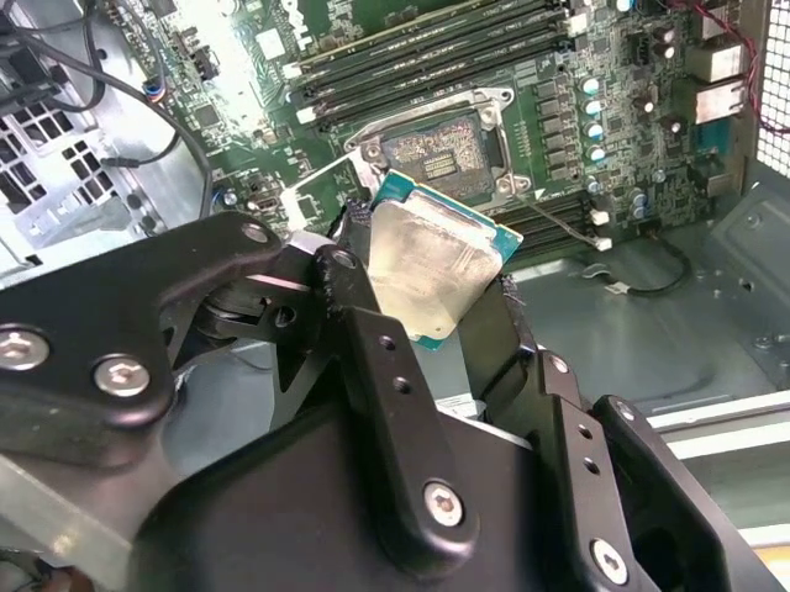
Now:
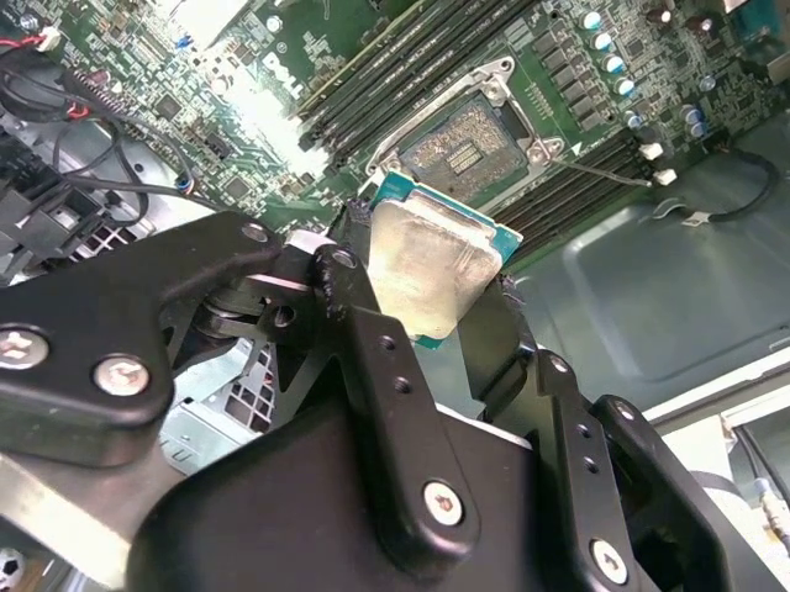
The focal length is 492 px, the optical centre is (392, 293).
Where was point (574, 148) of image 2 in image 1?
[537, 192]
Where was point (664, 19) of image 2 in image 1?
[647, 108]
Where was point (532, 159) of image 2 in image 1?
[499, 189]
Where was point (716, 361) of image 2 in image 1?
hidden
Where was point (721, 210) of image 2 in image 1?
[638, 286]
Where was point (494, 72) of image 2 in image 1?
[494, 97]
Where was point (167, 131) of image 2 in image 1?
[151, 28]
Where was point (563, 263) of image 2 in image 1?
hidden
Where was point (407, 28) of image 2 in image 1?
[432, 26]
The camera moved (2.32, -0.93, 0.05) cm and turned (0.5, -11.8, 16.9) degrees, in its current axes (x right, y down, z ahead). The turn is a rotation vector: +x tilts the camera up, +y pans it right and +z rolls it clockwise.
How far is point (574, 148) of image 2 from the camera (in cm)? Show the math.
Same point in image 1: (537, 192)
Lens distortion: small
Corrected for the turn = (537, 192) rotated by (-0.5, 11.8, -16.9) degrees = (614, 132)
Shift in x = 614 - 574 = 40 px
Pixels from centre = 614 - 392 = 222 px
Depth = (focal length * move right - pixels from centre * move ahead) / shift = (492 * 2.32 - 222 * 0.05) / 40 = (1141.44 - 11.1) / 40 = 1130.34 / 40 = 28.3 cm
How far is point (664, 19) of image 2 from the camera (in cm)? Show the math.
Same point in image 1: (647, 108)
Lens distortion: small
Corrected for the turn = (647, 108) rotated by (-0.5, 11.8, -16.9) degrees = (713, -1)
Shift in x = 713 - 664 = 49 px
Pixels from centre = 713 - 392 = 321 px
Depth = (focal length * move right - pixels from centre * move ahead) / shift = (492 * 2.32 - 321 * 0.05) / 49 = (1141.44 - 16.05) / 49 = 1125.39 / 49 = 23.0 cm
